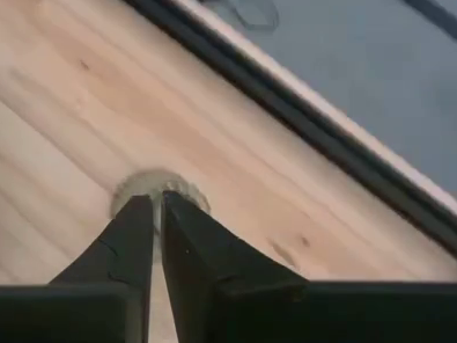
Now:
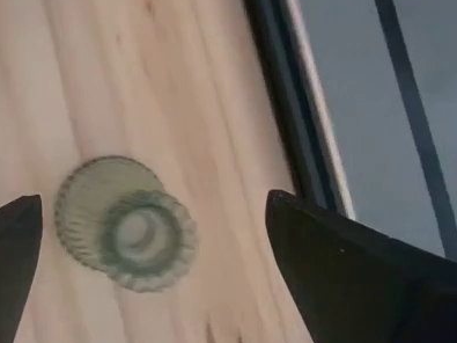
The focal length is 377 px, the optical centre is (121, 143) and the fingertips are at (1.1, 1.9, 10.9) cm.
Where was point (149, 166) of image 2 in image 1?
[158, 167]
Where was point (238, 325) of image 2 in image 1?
[299, 232]
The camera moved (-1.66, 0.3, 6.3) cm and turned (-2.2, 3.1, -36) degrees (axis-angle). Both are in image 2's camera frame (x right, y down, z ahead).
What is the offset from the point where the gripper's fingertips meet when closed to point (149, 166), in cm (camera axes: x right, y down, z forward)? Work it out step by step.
In image 1: (158, 167)
Lens distortion: small
With the camera's turn undone = (158, 167) rotated by (2.2, -3.1, 36) degrees = (122, 164)
Shift in x = 122 - 149 = -27 px
Pixels from centre = 122 - 121 = 1 px
Depth = (focal length * move right - pixels from centre * move ahead) / shift = (377 * (-1.66) - 1 * 6.3) / (-27) = (-625.82 - 6.3) / (-27) = -632.12 / (-27) = 23.4 cm
Right of the camera = (x - centre x) * depth / focal length = (149 - 121) * 23.4 / 377 = 1.7 cm
Down from the camera = (y - centre y) * depth / focal length = (166 - 143) * 23.4 / 377 = 1.4 cm
From the fingertips = (right, down, depth) - fingertips = (1.7, 1.4, 23.4) - (1.1, 1.9, 10.9) = (0.6, -0.5, 12.5) cm
Would the fingertips close on that exact spot? no
